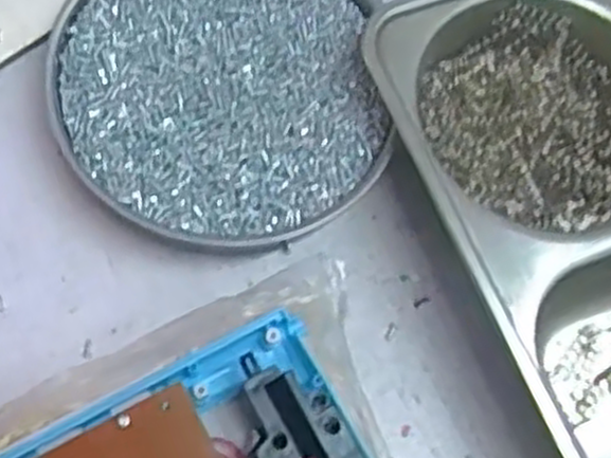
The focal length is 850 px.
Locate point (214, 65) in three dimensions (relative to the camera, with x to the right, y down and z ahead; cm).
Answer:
(-3.6, -6.6, 33.5)

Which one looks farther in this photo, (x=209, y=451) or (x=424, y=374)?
(x=424, y=374)

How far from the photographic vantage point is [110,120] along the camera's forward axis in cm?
32.1

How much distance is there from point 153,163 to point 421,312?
11.8 cm

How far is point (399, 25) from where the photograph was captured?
0.323m

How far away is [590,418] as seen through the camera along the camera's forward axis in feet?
1.041

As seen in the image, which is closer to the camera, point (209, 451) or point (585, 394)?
point (209, 451)

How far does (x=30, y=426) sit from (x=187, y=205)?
9.7 centimetres

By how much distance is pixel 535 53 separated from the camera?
339 mm

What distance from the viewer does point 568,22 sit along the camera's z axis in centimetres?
34.0

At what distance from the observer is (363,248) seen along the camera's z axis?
0.331 meters

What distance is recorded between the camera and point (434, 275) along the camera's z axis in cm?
33.0

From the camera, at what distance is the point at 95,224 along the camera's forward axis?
32.1 centimetres

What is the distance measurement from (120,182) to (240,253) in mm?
53

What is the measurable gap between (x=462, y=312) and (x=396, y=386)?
38 millimetres

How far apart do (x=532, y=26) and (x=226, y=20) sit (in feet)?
0.402

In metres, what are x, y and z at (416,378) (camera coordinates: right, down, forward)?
(0.041, 0.055, 0.320)

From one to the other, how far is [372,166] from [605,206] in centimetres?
8.6

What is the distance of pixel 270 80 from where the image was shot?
0.334 meters

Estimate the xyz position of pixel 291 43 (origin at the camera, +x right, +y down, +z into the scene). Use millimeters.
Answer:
(-6, -75, 338)

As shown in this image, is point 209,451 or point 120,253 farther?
point 120,253
